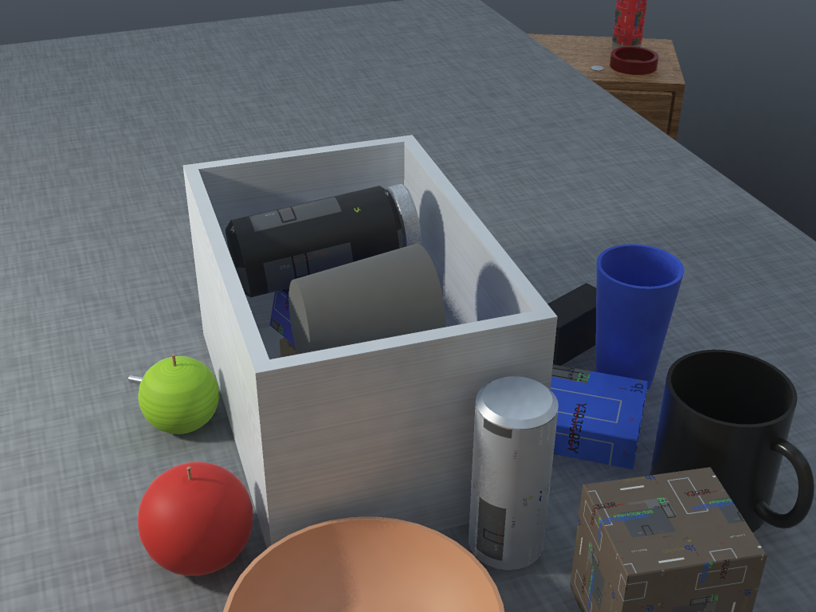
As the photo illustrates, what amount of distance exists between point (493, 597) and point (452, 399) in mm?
129

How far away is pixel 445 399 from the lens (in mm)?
705

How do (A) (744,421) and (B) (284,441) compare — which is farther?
(A) (744,421)

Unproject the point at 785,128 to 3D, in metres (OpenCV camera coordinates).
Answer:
(1.115, -0.524, 3.154)

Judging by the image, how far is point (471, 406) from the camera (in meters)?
0.715

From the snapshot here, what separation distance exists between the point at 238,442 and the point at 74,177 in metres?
0.551

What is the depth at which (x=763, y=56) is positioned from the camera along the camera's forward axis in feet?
11.991

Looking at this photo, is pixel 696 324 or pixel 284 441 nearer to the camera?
pixel 284 441

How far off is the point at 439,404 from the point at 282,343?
0.242m

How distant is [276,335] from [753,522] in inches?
17.31

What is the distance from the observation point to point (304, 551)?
0.707 metres

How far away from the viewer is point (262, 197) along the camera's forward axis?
35.79 inches

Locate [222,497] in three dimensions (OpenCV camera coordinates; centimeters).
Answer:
(-12.2, 12.7, 70.5)

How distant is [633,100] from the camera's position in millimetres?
2043

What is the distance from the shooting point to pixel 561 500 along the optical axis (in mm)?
797

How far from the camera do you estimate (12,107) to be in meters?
1.412

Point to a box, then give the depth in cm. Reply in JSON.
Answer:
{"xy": [598, 415], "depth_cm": 83.3}

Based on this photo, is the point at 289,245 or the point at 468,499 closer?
the point at 468,499
